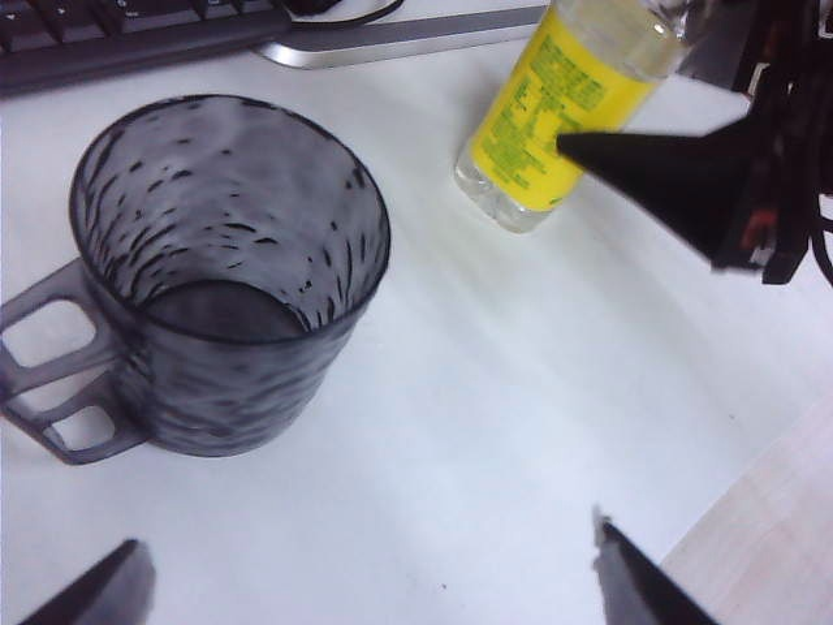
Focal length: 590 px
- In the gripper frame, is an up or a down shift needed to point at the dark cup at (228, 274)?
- down
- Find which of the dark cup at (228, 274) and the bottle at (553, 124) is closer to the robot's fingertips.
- the dark cup
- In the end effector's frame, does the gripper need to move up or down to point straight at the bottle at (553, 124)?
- up
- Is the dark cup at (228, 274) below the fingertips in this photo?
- no
